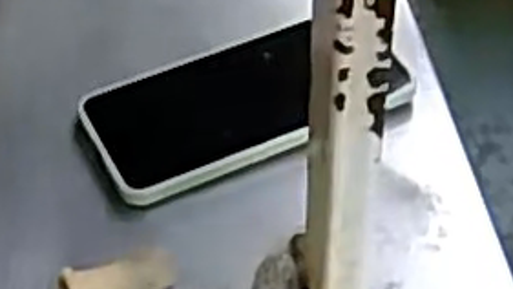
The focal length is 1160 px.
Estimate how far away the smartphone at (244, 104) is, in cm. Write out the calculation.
Edge pixels: (98, 166), (399, 58)
Physical size across the line of sight ≈ 16.3 cm
Apparent size = √((399 − 98)² + (166 − 58)²) = 320 px
Depth = focal length × physical size / apparent size = 1160 × 16.3 / 320 = 59.1 cm
